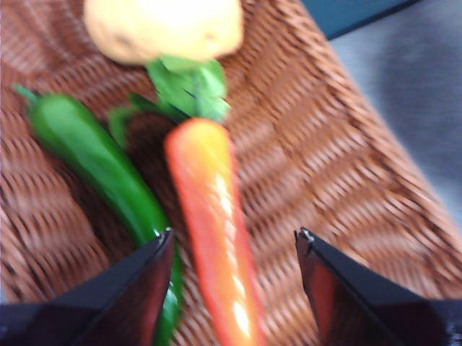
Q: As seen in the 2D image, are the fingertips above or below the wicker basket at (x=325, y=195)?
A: The fingertips appear below the wicker basket at (x=325, y=195) in the 2D image.
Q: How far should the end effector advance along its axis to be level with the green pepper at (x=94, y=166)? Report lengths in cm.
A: 6.4 cm.
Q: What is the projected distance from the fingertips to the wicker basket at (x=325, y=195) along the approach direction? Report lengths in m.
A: Close to 0.089 m.
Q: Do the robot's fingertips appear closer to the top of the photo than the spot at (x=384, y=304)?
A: Yes.
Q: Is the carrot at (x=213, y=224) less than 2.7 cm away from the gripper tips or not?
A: no
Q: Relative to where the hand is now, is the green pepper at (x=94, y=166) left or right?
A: Left, judging by the image.
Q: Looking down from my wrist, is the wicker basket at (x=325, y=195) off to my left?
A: no
